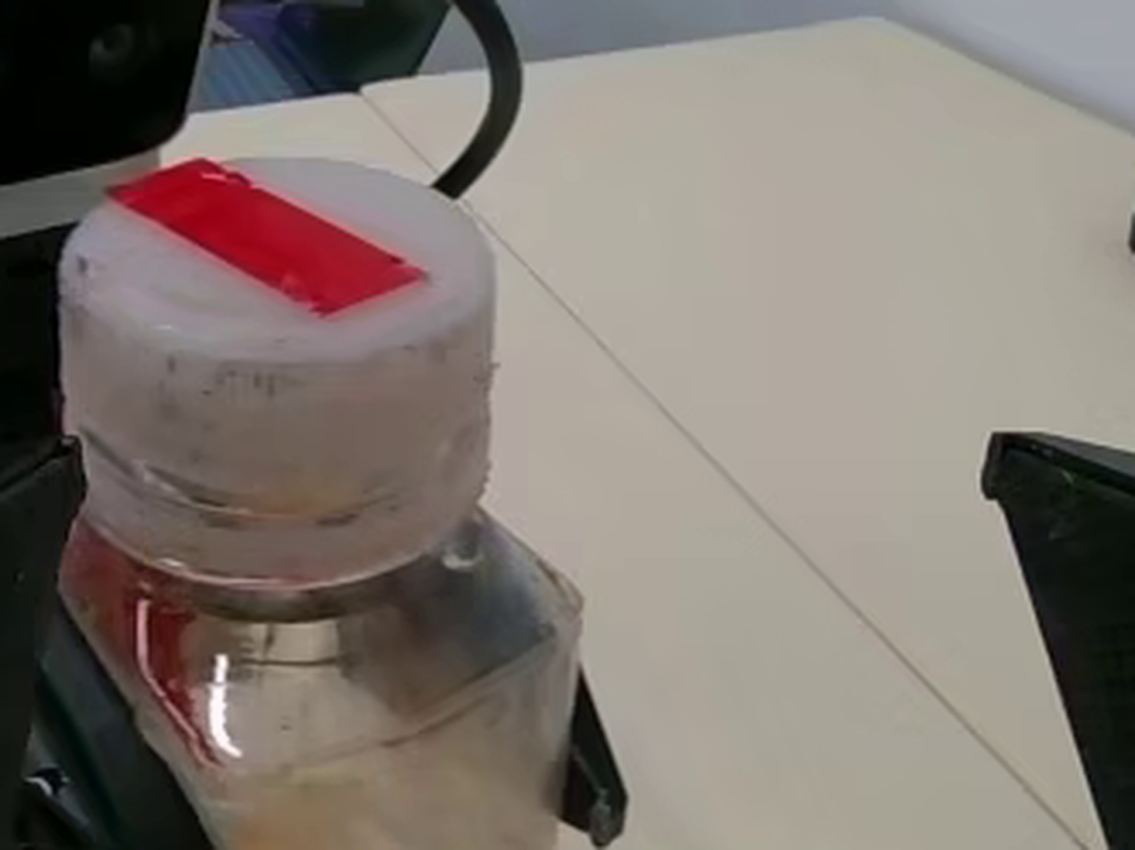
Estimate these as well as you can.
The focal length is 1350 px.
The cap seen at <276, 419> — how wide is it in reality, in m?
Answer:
0.041
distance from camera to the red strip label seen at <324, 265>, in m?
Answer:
0.127
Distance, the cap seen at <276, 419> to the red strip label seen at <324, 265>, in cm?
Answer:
1.9
